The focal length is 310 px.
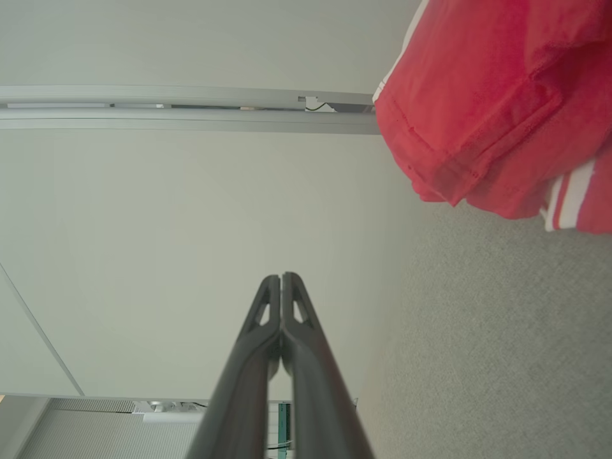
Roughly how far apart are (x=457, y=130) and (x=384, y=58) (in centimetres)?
45.4

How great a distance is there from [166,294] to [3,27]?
0.627 metres

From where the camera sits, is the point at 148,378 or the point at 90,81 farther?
the point at 148,378

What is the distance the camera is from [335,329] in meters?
0.907

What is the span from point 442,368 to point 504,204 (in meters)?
0.205

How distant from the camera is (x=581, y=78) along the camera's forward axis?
129mm

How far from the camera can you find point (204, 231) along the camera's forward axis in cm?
69.2

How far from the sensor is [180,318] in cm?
85.1

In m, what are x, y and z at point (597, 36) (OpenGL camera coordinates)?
(0.099, 0.066, -0.109)

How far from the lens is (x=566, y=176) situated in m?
0.153

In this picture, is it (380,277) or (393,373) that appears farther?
(380,277)

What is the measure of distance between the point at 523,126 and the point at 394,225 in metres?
0.591

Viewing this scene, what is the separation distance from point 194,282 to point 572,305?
0.752 metres

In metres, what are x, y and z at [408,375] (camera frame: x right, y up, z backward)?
(0.127, -0.182, -0.405)

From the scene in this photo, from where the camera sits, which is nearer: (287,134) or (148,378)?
(287,134)

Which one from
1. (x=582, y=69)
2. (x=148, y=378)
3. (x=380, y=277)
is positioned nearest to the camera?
(x=582, y=69)

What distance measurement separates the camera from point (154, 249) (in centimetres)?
71.0

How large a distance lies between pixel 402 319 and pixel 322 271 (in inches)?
14.15

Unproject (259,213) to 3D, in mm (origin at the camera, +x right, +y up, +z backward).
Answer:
(-105, 35, -695)

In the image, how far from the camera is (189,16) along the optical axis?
49.1 centimetres

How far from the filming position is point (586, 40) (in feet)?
0.367

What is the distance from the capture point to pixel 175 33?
502mm

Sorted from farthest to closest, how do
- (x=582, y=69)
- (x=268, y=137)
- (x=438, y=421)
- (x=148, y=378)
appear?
1. (x=148, y=378)
2. (x=268, y=137)
3. (x=438, y=421)
4. (x=582, y=69)
